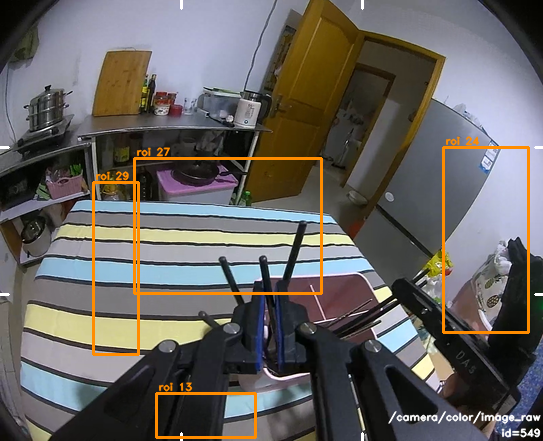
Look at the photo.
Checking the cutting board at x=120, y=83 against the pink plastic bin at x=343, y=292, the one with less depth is the pink plastic bin.
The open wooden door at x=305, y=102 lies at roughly 1.429 m from the camera.
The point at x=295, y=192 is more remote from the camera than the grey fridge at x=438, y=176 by 1.442 m.
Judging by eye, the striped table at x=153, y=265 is 0.312 m from the camera.
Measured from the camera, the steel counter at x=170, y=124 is 0.901 m away.
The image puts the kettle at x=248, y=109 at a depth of 1.098 m.
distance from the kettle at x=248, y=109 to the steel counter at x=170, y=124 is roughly 0.474 m
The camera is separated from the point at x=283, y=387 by 0.228 m.
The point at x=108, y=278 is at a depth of 0.256 m.
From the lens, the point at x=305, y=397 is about 0.224 m away.
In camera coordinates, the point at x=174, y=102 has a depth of 1.126 m.
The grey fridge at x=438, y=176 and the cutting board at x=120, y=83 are 1.878 m apart.
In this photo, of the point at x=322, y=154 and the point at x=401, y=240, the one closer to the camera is the point at x=401, y=240.
